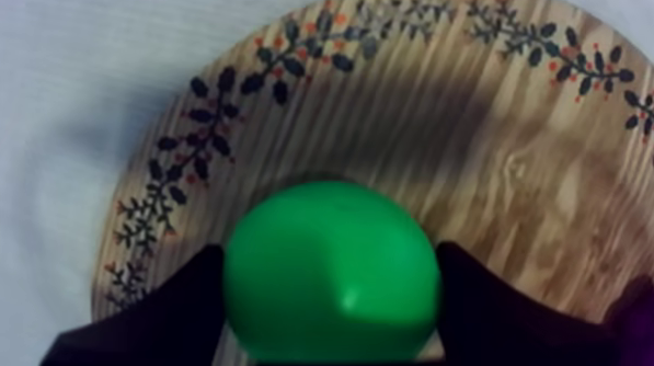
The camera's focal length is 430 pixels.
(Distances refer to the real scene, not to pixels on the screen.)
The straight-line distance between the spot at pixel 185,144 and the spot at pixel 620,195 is 19 cm.
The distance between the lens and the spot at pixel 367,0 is 14 cm.
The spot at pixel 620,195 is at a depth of 16 cm.
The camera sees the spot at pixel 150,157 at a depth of 15 cm.
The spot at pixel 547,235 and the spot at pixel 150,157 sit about 17 cm from each other.
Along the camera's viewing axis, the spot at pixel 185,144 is 15 cm out.
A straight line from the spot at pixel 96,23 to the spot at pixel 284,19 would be 9 cm long.
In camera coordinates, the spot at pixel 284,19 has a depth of 14 cm.
